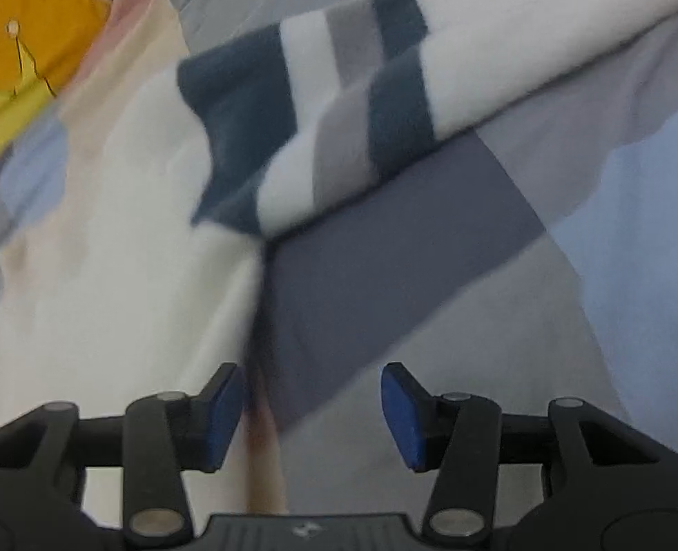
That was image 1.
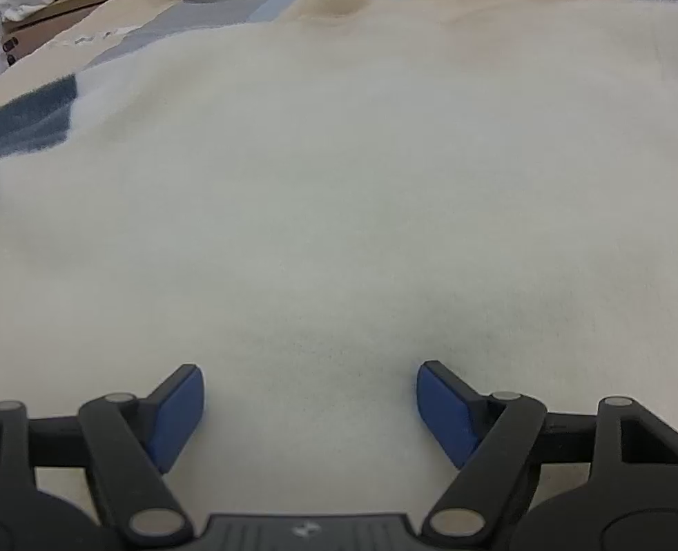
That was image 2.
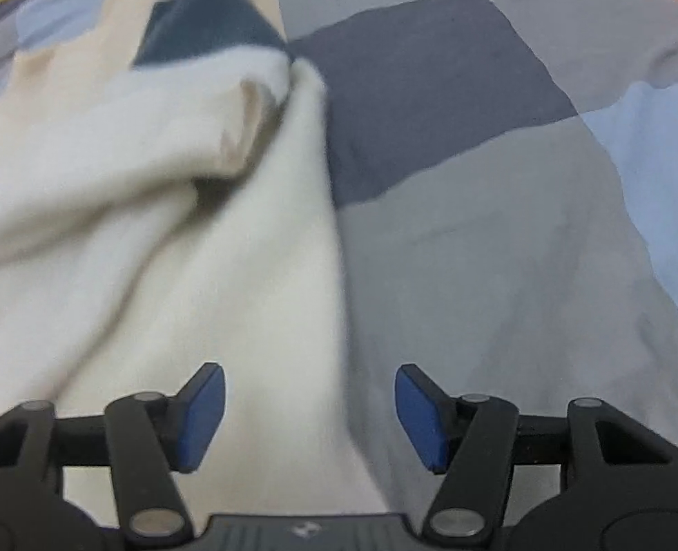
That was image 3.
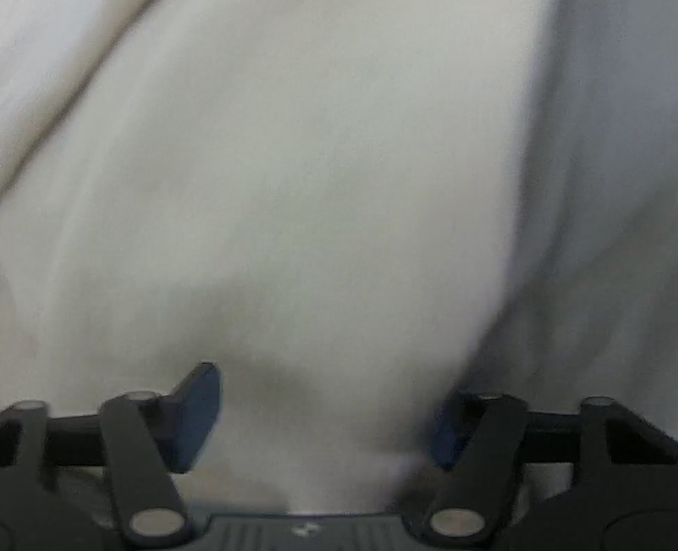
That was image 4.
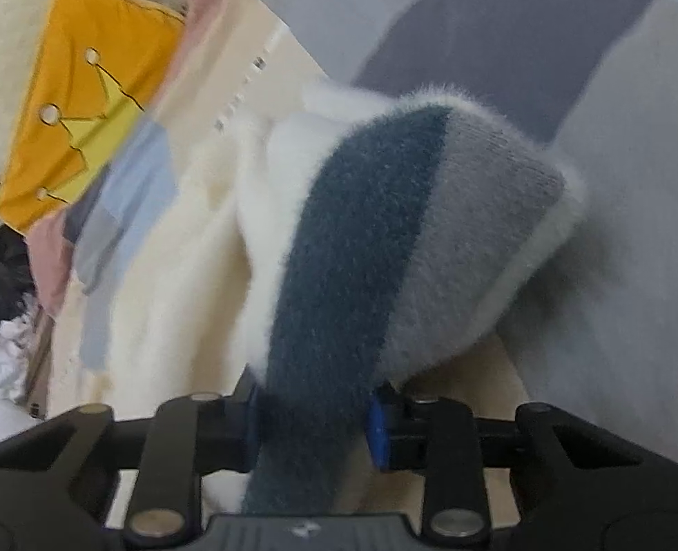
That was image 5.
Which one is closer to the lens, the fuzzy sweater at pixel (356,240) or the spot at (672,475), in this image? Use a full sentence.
Of the fuzzy sweater at pixel (356,240) and the spot at (672,475), the lower depth value goes to the spot at (672,475).
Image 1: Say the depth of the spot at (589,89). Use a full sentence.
From where the picture was taken, the spot at (589,89) is about 22.3 cm away.
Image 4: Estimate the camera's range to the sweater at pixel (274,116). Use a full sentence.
The distance between the lens and the sweater at pixel (274,116) is 15.8 cm.
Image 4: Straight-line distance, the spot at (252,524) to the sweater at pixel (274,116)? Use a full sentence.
The straight-line distance between the spot at (252,524) and the sweater at pixel (274,116) is 12.9 cm.
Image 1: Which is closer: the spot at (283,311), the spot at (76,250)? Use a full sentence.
Comparing the spot at (283,311) with the spot at (76,250), the nearer to the camera is the spot at (283,311).
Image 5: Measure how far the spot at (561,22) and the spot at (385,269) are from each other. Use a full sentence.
The vector from the spot at (561,22) to the spot at (385,269) has a length of 18.8 cm.
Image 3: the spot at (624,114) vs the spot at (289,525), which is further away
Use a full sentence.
Between the spot at (624,114) and the spot at (289,525), the object deeper in the scene is the spot at (624,114).
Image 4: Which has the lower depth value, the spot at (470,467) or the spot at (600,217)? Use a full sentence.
Comparing how far the spot at (470,467) and the spot at (600,217) are from the camera, the nearer is the spot at (470,467).
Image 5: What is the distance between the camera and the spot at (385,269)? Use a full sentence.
The depth of the spot at (385,269) is 11.9 cm.
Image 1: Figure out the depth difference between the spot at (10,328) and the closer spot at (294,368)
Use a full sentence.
Measured from the camera, the spot at (10,328) sits behind the spot at (294,368) by 21.1 cm.
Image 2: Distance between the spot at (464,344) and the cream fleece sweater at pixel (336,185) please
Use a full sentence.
Between the spot at (464,344) and the cream fleece sweater at pixel (336,185), the distance is 10.8 cm.
